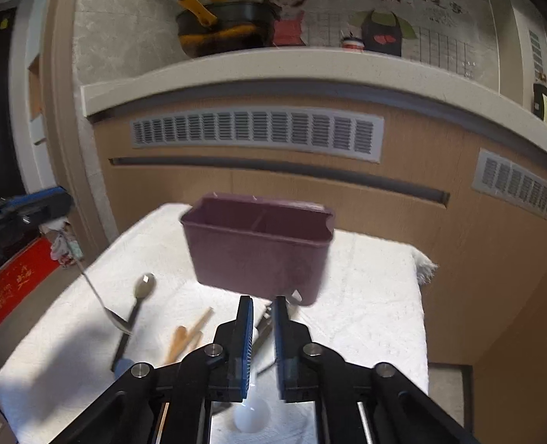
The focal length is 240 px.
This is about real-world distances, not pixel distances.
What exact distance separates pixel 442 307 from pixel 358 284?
343 millimetres

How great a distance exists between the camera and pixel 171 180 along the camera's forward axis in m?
0.560

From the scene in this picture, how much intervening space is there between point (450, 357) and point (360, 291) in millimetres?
606

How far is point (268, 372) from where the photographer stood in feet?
0.715

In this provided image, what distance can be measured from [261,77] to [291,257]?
1.001 feet

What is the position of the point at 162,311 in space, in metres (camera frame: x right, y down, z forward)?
(-0.150, 0.119, 0.283)

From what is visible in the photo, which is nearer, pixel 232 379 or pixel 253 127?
pixel 232 379

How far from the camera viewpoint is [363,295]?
0.314 meters

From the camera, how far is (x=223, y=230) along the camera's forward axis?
27.1 centimetres

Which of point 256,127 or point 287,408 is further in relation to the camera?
point 256,127

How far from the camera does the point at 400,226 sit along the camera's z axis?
1.379 ft

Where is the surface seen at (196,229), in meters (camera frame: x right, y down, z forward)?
(-0.094, 0.009, 0.283)

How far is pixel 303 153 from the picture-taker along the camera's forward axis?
0.424 m

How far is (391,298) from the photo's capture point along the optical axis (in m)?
0.306

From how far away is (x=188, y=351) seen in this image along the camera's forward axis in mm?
234

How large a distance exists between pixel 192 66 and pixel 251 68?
0.413ft

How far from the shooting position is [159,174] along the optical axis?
22.06 inches

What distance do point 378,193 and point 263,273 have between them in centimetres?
26.5

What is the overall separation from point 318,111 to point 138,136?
0.450 m

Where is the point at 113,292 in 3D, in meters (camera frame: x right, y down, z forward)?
(-0.250, 0.106, 0.302)

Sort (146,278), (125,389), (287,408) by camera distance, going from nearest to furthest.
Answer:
(125,389) < (287,408) < (146,278)

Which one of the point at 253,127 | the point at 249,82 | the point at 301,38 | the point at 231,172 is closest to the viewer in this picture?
the point at 249,82

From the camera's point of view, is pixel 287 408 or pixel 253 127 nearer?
pixel 287 408
